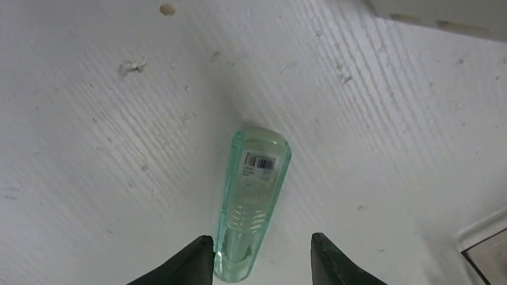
From fingertips to the small translucent green plastic tube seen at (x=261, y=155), what's the distance? approx. 3.8 cm
